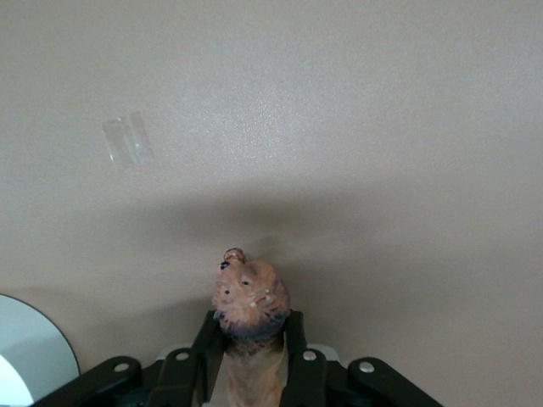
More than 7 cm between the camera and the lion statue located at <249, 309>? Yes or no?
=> Yes
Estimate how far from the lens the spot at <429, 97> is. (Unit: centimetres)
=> About 19.0 cm
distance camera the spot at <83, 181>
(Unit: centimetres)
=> About 18.5 cm
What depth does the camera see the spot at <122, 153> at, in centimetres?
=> About 18.5 cm
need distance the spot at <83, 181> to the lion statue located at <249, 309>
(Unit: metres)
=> About 0.125 m
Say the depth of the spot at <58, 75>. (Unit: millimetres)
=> About 178 mm
